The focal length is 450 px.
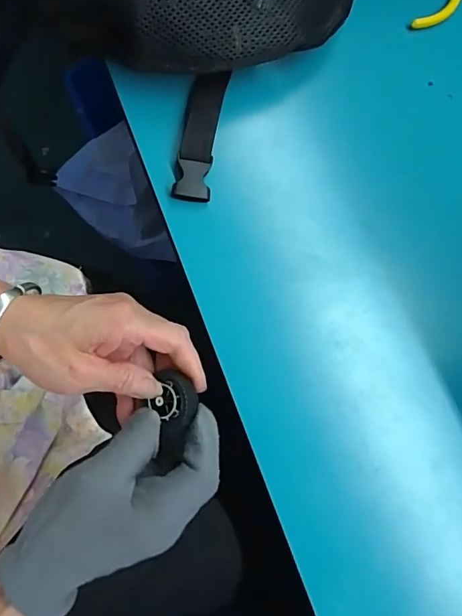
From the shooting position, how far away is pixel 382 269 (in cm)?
37.2

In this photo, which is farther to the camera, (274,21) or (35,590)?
(274,21)

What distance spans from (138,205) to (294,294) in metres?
0.49

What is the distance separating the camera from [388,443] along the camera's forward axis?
34.3 cm

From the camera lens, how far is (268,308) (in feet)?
1.15

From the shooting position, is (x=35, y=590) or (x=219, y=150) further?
(x=219, y=150)

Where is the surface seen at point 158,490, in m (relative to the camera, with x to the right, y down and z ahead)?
(-0.045, 0.101, 0.269)

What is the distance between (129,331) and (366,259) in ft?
0.67

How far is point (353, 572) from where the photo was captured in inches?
12.87

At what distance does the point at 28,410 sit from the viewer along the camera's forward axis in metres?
0.36

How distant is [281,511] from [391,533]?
7.1 cm

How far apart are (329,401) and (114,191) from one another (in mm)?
589

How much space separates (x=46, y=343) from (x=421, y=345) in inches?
10.60

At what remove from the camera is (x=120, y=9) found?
0.30m

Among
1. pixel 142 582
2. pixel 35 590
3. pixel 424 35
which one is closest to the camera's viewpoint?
pixel 35 590

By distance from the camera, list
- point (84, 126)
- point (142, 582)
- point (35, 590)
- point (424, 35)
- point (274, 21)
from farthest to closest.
point (84, 126) > point (424, 35) > point (142, 582) > point (274, 21) > point (35, 590)

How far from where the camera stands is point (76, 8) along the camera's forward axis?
1.037 ft

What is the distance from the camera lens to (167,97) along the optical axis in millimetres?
361

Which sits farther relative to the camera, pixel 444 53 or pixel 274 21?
pixel 444 53

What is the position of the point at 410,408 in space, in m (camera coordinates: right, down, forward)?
(0.121, 0.065, 0.351)

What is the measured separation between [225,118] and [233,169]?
43 millimetres

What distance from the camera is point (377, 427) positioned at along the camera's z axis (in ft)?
1.13

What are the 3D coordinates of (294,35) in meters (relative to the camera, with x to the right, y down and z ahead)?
(0.048, -0.218, 0.343)
